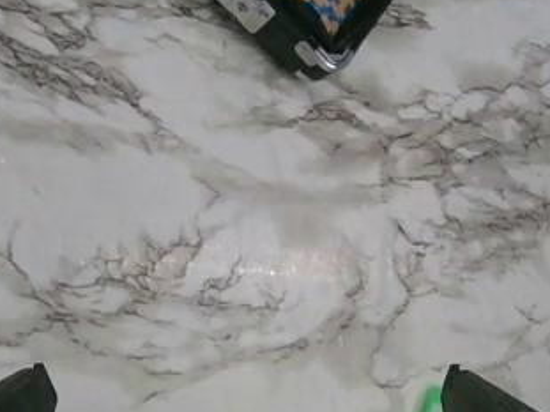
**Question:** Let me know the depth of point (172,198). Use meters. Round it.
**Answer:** 0.36 meters.

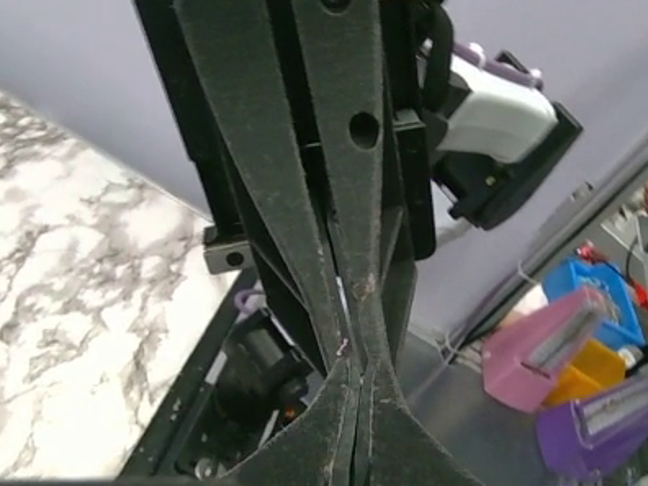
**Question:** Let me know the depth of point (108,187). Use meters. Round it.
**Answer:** 0.83 meters.

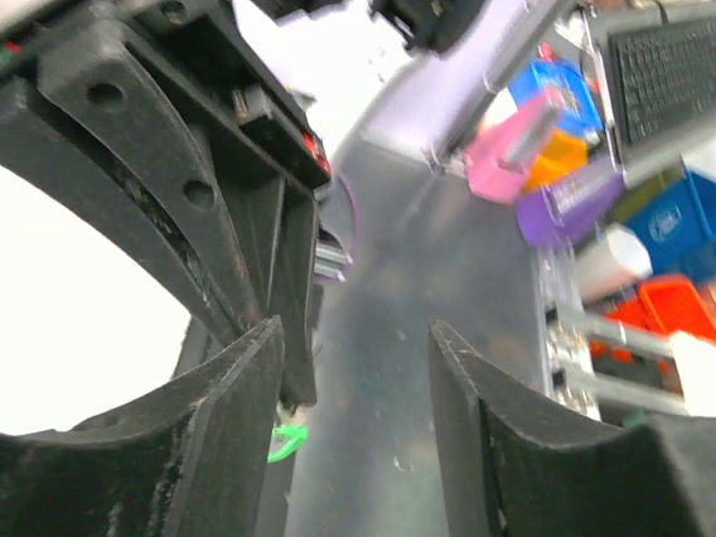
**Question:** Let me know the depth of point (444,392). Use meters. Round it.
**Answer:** 0.12 meters.

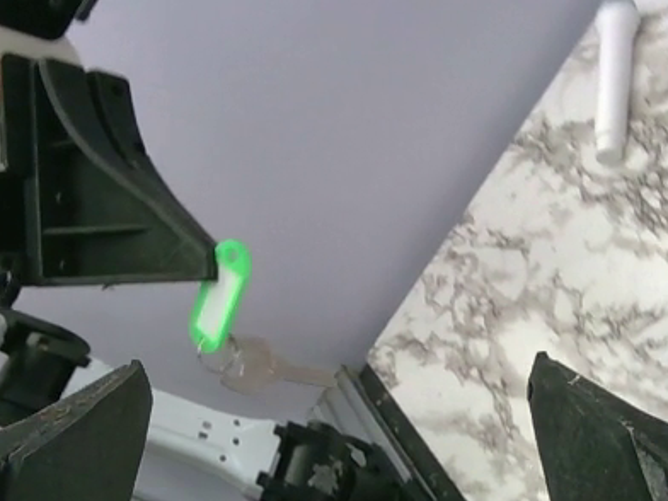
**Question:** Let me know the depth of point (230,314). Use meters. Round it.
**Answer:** 0.27 meters.

